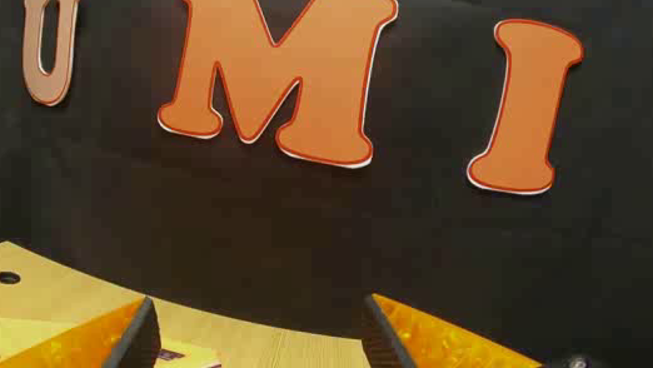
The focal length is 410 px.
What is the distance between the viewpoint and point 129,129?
609mm

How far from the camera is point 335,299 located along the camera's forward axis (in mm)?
669

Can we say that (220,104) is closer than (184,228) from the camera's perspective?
Yes

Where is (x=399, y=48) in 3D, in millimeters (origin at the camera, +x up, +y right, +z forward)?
(215, 111, 542)

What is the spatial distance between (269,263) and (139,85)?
397 millimetres

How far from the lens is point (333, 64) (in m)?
0.550

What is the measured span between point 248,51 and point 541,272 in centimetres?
64.4

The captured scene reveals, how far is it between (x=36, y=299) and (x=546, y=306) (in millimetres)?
902

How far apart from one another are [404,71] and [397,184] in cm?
18.6

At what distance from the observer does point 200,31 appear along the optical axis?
0.552m

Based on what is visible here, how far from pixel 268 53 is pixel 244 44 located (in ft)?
0.132

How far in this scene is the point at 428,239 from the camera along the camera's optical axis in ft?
2.039

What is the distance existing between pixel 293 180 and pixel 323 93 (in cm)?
15.5

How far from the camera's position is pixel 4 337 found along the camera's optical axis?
15.79 inches

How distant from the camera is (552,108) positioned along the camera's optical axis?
54.6 centimetres

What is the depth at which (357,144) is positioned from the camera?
1.892 ft

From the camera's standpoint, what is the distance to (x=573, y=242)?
1.999ft

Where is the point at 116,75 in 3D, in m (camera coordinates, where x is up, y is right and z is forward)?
(0.200, -0.347, 0.584)

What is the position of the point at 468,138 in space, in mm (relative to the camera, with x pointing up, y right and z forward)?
(69, 212, 568)

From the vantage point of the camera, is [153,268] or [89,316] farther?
[153,268]
